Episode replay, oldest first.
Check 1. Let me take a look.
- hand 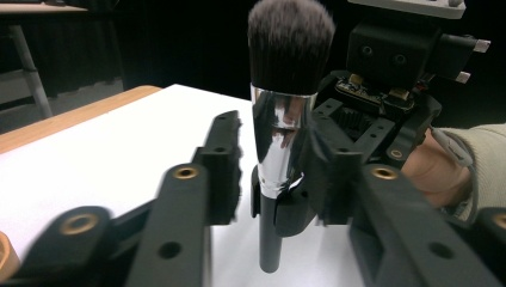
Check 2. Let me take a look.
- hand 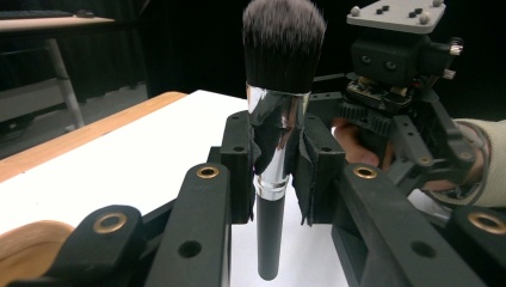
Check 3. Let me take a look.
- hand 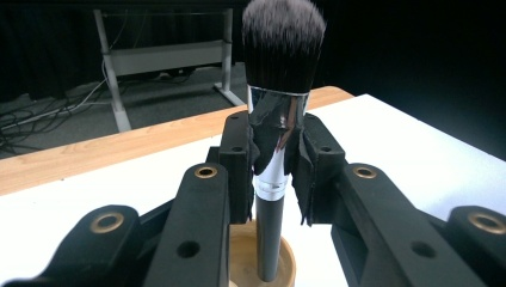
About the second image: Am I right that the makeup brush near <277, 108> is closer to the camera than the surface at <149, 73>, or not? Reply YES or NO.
YES
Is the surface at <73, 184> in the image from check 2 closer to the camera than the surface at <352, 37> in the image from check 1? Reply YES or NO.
NO
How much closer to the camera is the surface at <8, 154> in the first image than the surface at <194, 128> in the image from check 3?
0.117 m
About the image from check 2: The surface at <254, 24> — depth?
0.076 m
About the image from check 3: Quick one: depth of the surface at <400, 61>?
1.010 m
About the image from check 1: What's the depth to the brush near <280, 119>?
0.088 m
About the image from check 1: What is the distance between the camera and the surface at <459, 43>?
0.142 m
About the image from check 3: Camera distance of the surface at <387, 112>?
0.548 m
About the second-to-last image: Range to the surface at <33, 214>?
0.288 m
